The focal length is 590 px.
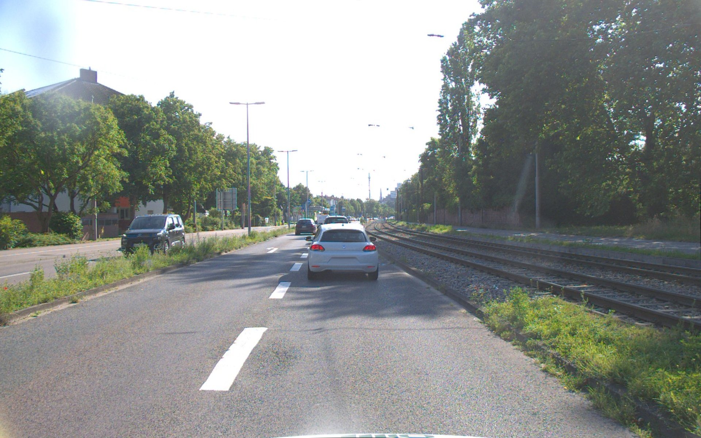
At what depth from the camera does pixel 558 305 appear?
8.40 meters

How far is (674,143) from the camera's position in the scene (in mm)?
31450

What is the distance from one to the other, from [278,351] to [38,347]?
9.85 feet

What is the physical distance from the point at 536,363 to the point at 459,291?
18.7 ft

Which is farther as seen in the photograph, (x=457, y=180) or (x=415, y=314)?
(x=457, y=180)

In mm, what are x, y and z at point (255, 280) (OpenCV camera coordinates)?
(-2588, 1595, 15146)

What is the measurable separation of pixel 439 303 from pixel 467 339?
321 centimetres

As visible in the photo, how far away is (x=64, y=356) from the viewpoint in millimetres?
6680

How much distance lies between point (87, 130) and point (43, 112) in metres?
2.52

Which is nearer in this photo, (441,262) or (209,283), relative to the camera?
(209,283)

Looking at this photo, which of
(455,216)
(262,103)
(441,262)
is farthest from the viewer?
(455,216)

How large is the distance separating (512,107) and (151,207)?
5062 centimetres

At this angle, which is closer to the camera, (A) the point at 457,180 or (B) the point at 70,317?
(B) the point at 70,317

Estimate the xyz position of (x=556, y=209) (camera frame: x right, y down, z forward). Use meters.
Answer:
(15.30, -0.45, 44.94)

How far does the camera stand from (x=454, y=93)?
2834 inches

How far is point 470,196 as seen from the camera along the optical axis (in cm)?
6360

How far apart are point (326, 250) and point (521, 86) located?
2378 cm

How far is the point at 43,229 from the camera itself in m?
37.8

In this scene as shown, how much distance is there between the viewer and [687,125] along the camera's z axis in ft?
91.7

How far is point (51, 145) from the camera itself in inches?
1330

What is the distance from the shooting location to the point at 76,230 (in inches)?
1575

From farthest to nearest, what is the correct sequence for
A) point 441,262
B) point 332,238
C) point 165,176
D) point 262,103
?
point 165,176
point 262,103
point 441,262
point 332,238

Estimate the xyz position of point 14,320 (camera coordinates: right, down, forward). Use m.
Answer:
(-5.02, 1.47, 8.65)
